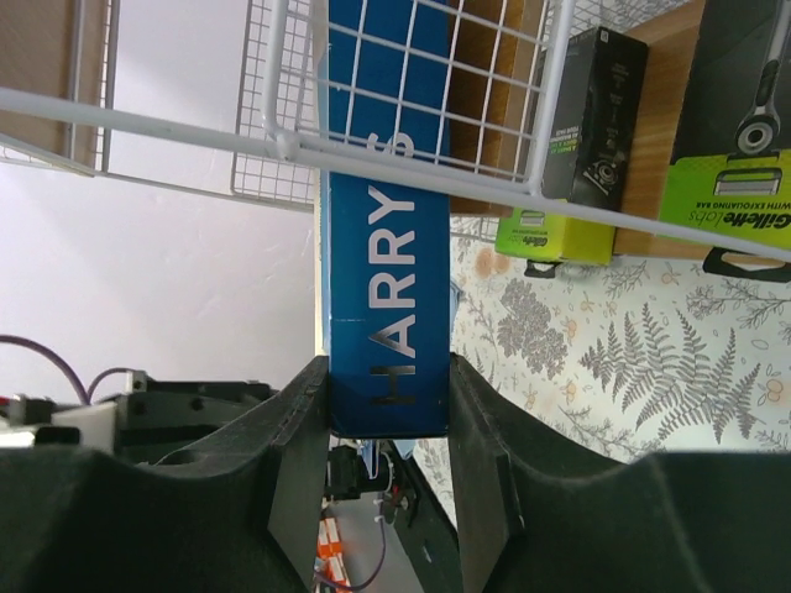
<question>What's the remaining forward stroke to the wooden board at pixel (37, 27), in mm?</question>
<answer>156 millimeters</answer>
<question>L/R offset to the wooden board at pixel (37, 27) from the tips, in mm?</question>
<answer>Left 163 millimeters</answer>
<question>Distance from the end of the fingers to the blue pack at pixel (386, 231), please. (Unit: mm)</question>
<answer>43 millimeters</answer>
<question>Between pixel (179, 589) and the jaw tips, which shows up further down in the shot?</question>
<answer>Pixel (179, 589)</answer>
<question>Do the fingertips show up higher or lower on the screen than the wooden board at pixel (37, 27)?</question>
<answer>Lower</answer>
